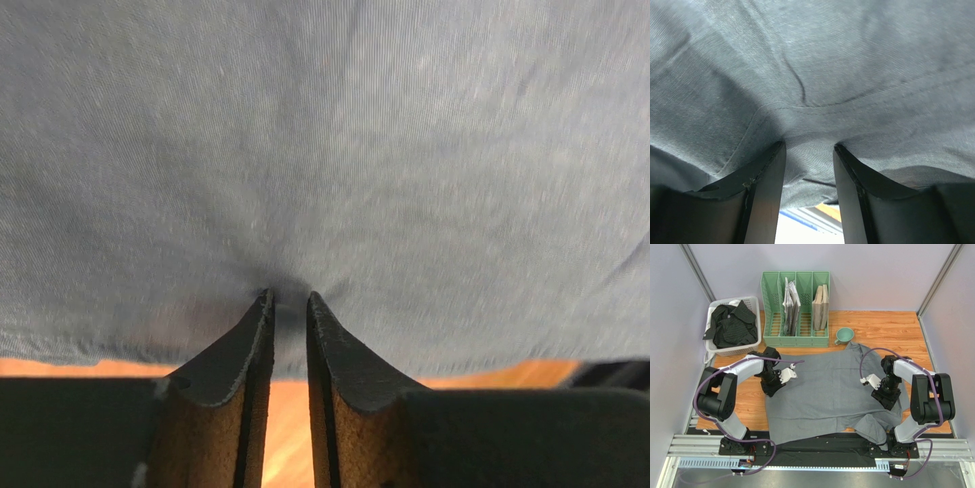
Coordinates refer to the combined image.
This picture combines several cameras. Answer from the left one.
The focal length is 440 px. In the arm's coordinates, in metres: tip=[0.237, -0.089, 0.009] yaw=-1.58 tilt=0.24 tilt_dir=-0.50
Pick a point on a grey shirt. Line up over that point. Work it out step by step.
Grey shirt: at (291, 153)
Where the gripper would land: (289, 294)
Error right in the image: about 0.001 m
Error up in the image: about 0.053 m
Image right, in the arm's axes = (cos(yaw), sin(yaw)) = (cos(-1.58), sin(-1.58)) = (-0.009, -1.000)
Image up, in the arm's axes = (-sin(yaw), cos(yaw)) = (1.000, -0.009)
Move = error right * image right + error up * image up = 0.001 * (-0.009, -1.000) + 0.053 * (1.000, -0.009) = (0.053, -0.001) m
Goal = tip + move = (0.237, -0.089) + (0.053, -0.001) = (0.290, -0.090) m
Length of the move = sqrt(0.053^2 + (-0.001)^2) = 0.053 m
Lined up before the move (within 0.02 m)? 0.053 >= 0.02, so no
